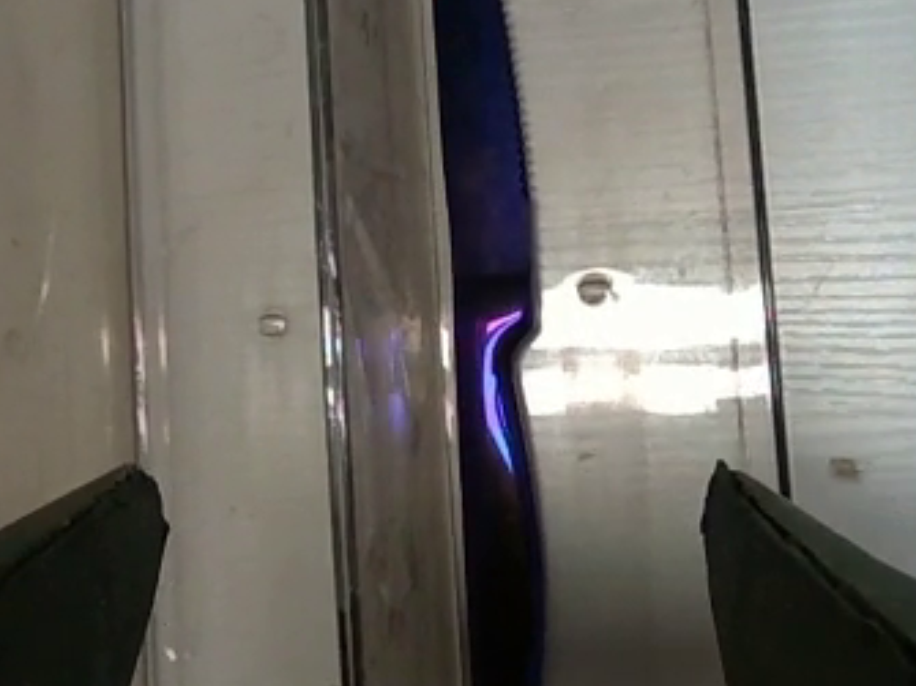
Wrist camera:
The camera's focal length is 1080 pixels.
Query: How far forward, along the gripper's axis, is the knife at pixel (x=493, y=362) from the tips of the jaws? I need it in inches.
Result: 3.0 in
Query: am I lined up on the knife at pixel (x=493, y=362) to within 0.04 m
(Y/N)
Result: N
